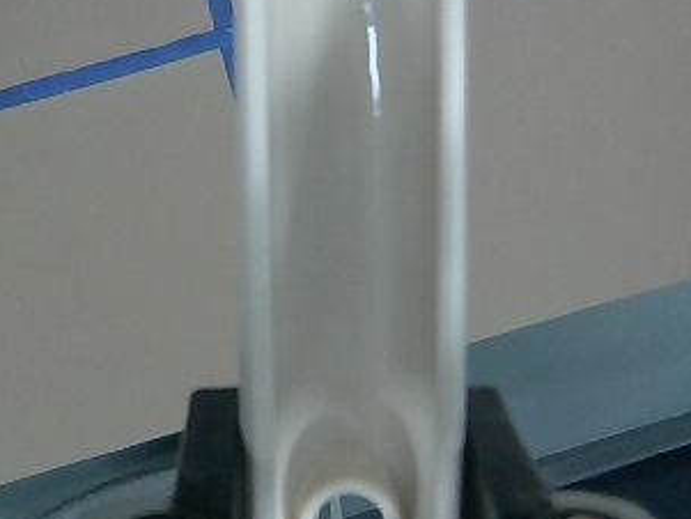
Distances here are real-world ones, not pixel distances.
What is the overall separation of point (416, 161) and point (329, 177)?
0.01 metres

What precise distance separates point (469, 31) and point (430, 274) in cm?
33.8

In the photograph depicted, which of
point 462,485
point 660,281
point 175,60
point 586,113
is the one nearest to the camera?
point 462,485

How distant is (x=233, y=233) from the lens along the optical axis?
510 mm

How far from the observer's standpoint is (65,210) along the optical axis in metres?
0.48

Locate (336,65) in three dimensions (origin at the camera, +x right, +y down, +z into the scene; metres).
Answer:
(-0.001, -0.027, 0.149)

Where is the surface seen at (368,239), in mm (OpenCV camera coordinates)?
(3, -3, 152)

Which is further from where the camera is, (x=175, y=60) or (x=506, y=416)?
(x=175, y=60)

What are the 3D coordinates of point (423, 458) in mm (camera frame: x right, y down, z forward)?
(10, 27, 149)

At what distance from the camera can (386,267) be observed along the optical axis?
0.15 metres

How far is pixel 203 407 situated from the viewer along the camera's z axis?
0.15m

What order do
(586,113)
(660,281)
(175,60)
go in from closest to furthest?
(175,60), (586,113), (660,281)

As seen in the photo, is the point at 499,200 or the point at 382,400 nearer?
the point at 382,400

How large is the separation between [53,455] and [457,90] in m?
0.49

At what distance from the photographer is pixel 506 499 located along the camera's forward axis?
0.12 meters

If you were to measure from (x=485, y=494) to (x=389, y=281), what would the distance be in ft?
0.12

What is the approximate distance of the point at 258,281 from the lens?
5.84 inches

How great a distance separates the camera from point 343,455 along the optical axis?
154 mm

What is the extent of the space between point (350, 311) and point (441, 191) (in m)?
0.02

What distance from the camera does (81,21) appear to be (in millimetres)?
416

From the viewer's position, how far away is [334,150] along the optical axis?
0.492 feet

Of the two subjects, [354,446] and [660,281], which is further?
[660,281]

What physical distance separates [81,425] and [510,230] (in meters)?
0.25
